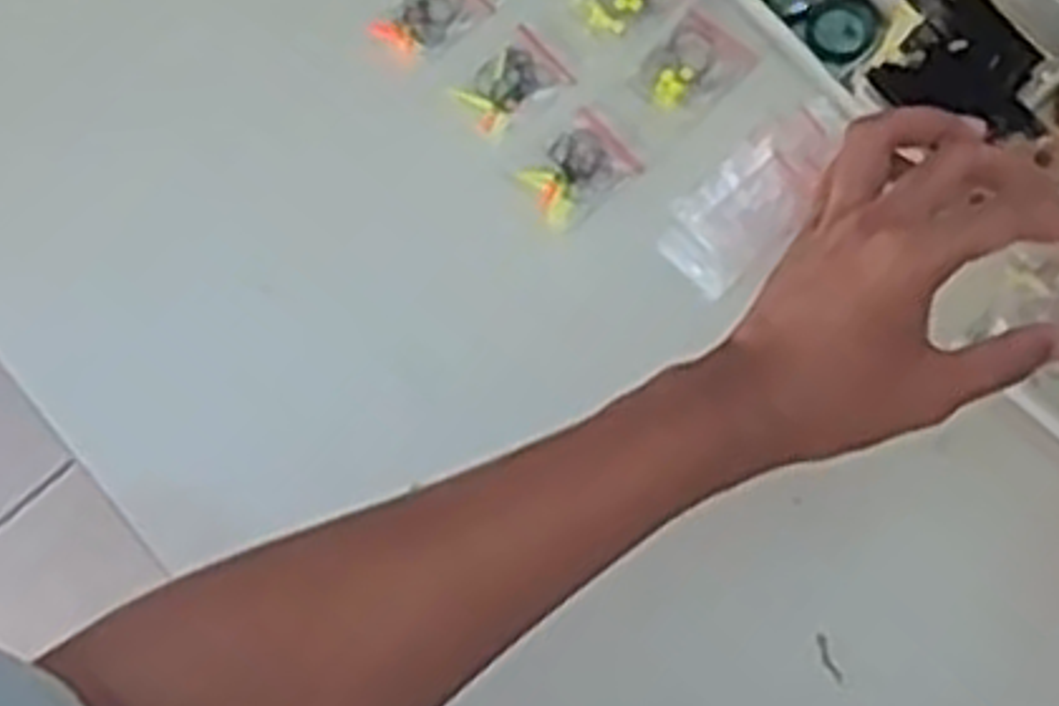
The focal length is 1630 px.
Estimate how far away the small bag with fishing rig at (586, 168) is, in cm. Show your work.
Edges: (536, 206), (622, 137)
Physical size ≈ 5.0 cm
Size in pixels = √((622 - 536)² + (206 - 137)²) = 110 px
Distance = focal length × physical size / size in pixels = 1630 × 5.0 / 110 = 74.1 cm
